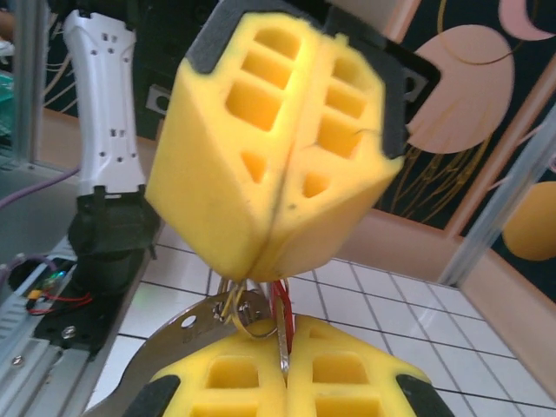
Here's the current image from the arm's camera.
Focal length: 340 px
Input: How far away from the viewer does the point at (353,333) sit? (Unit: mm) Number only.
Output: 554
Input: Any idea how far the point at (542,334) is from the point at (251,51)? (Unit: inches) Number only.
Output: 32.9
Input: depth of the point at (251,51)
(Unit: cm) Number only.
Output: 7.4
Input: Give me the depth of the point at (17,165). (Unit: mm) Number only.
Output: 644
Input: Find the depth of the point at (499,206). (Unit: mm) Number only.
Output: 804
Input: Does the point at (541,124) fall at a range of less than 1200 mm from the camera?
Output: yes
